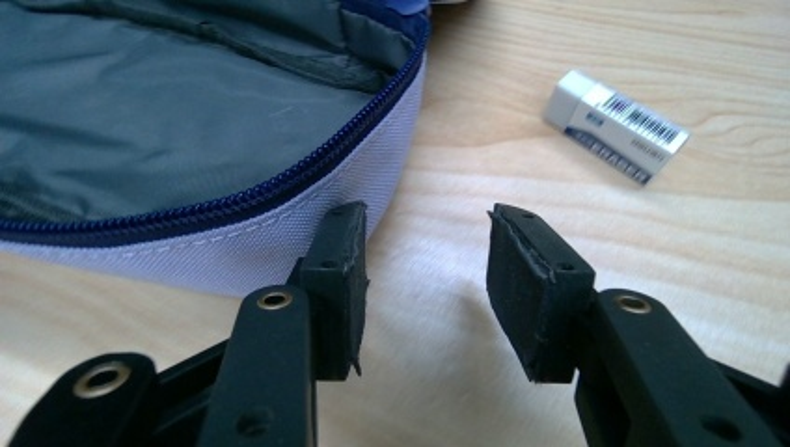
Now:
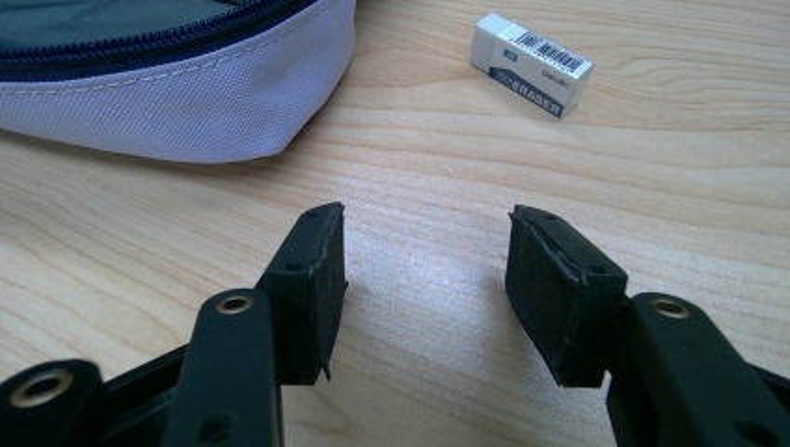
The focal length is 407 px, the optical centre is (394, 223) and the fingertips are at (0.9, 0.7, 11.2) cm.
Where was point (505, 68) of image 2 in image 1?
[586, 130]
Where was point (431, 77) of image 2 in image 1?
[503, 134]
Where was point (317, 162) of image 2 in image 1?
[391, 237]
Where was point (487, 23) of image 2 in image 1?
[569, 83]
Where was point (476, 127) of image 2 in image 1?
[557, 196]
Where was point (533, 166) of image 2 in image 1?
[621, 243]
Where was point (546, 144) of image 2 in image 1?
[633, 216]
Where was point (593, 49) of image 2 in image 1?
[668, 103]
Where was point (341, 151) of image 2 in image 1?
[414, 223]
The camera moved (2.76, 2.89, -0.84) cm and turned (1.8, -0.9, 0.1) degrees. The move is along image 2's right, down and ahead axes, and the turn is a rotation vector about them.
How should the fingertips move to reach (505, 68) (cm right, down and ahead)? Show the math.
In image 1: (586, 130)
Lens distortion: small
With the camera's turn undone = (586, 130) rotated by (-1.8, 0.9, -0.1) degrees = (592, 142)
Disparity in x = 592 − 505 = 87 px
Pixels from centre = 592 − 394 = 198 px
Depth = (focal length × move right − pixels from centre × move ahead) ÷ disparity = (407 × 2.76 − 198 × (-0.84)) ÷ 87 = (1123.32 − (-166.32)) ÷ 87 = 1289.64 ÷ 87 = 14.8 cm
Right of the camera = (x − centre x) × depth ÷ focal length = (505 − 394) × 14.8 ÷ 407 = 4.0 cm
Down from the camera = (y − centre y) × depth ÷ focal length = (68 − 223) × 14.8 ÷ 407 = -5.6 cm
Offset = (right, down, depth) − fingertips = (4.0, -5.6, 14.8) − (0.9, 0.7, 11.2) = (3.1, -6.3, 3.6) cm
Between the fingers? no
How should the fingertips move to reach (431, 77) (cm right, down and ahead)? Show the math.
In image 1: (503, 134)
Lens distortion: small
With the camera's turn undone = (503, 134) rotated by (-1.8, 0.9, -0.1) degrees = (509, 147)
Disparity in x = 509 − 431 = 78 px
Pixels from centre = 509 − 394 = 115 px
Depth = (focal length × move right − pixels from centre × move ahead) ÷ disparity = (407 × 2.76 − 115 × (-0.84)) ÷ 78 = (1123.32 − (-96.6)) ÷ 78 = 1219.92 ÷ 78 = 15.6 cm
Right of the camera = (x − centre x) × depth ÷ focal length = (431 − 394) × 15.6 ÷ 407 = 1.4 cm
Down from the camera = (y − centre y) × depth ÷ focal length = (77 − 223) × 15.6 ÷ 407 = -5.6 cm
Offset = (right, down, depth) − fingertips = (1.4, -5.6, 15.6) − (0.9, 0.7, 11.2) = (0.5, -6.3, 4.4) cm
Between the fingers? no
